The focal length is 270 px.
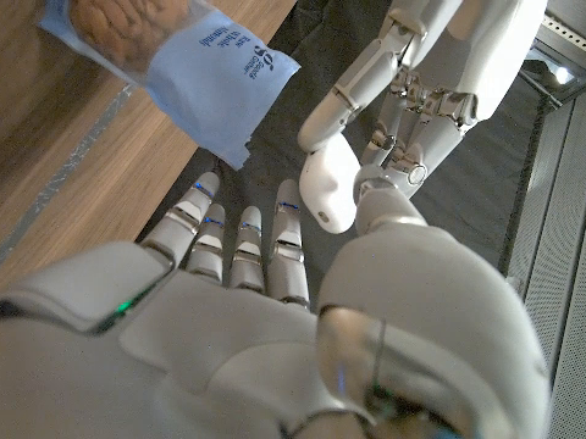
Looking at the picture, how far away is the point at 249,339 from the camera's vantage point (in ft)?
0.20

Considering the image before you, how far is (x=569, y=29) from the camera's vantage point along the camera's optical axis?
1.80 m

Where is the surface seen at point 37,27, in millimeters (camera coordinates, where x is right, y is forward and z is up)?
(-195, 198, 135)

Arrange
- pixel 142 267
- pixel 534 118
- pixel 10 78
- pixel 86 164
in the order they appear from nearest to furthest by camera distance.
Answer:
pixel 142 267
pixel 10 78
pixel 86 164
pixel 534 118

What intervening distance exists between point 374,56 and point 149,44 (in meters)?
0.17

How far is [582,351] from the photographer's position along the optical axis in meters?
1.21

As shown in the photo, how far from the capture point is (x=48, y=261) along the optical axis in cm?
32.1

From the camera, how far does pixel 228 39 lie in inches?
9.42

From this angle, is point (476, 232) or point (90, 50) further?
point (476, 232)

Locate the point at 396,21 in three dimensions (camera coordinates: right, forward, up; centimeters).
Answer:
(5.3, 14.8, 9.5)

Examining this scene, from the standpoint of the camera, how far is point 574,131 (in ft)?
6.12

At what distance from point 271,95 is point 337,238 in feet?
1.43

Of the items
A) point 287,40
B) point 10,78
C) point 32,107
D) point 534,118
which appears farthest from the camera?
point 534,118

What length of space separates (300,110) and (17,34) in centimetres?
56.8

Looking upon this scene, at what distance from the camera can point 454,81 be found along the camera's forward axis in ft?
0.60

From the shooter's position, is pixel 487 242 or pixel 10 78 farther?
pixel 487 242

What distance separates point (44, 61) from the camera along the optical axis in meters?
0.21

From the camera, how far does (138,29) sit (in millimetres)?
204

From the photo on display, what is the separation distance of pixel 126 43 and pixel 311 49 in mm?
653

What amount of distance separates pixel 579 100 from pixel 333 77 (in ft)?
7.17

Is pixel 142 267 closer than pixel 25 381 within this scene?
No

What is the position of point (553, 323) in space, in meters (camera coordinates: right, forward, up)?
(1.226, 1.357, -0.459)

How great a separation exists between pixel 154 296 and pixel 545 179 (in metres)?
2.41
